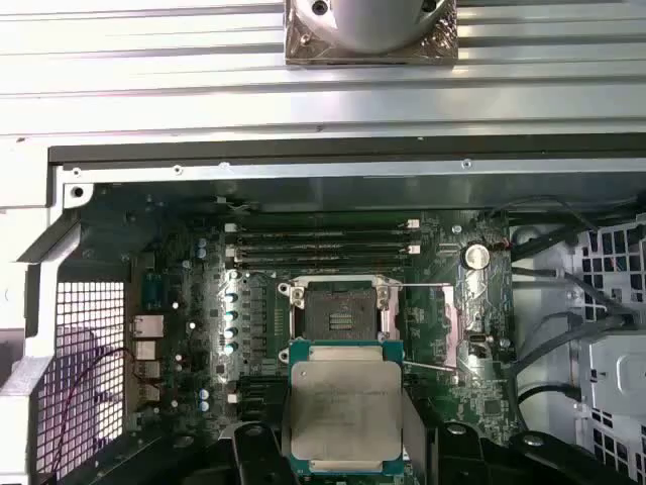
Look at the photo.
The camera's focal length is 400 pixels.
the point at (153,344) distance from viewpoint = 0.305m
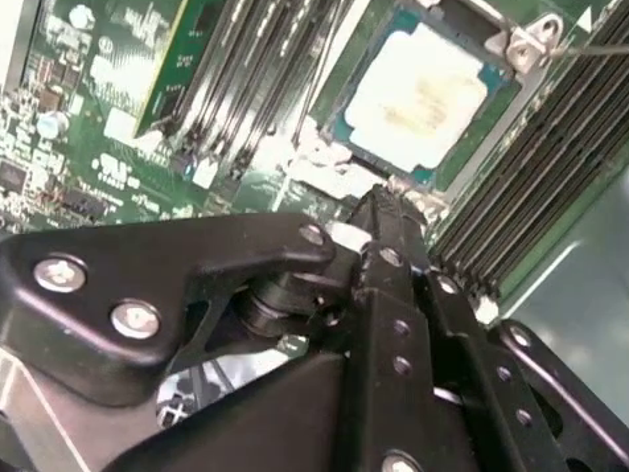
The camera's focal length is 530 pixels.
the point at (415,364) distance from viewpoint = 0.083m
